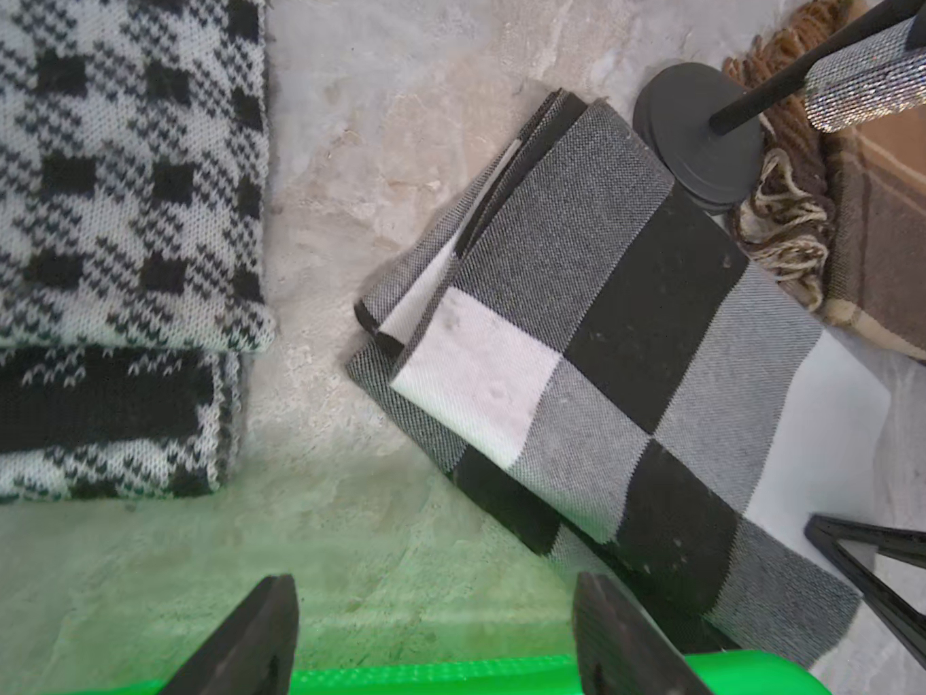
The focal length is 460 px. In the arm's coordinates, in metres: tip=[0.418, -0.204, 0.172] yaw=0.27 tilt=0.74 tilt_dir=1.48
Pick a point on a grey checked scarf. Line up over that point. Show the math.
Grey checked scarf: pixel (616, 342)
Where the gripper would land: (355, 487)
Gap right in the image ≈ 0.151 m
Gap up in the image ≈ 0.074 m
Image right, in the arm's axes = (cos(yaw), sin(yaw)) = (cos(0.27), sin(0.27)) = (0.964, 0.267)
Image up, in the arm's axes = (-sin(yaw), cos(yaw)) = (-0.267, 0.964)
Move = gap right · image right + gap up · image up = 0.151 · (0.964, 0.267) + 0.074 · (-0.267, 0.964) = (0.126, 0.112) m
Goal = tip + move = (0.418, -0.204) + (0.126, 0.112) = (0.544, -0.092) m
Length of the move = √(0.126² + 0.112²) = 0.169 m
Lined up before the move (within 0.02 m)? 0.169 ≥ 0.02, so no
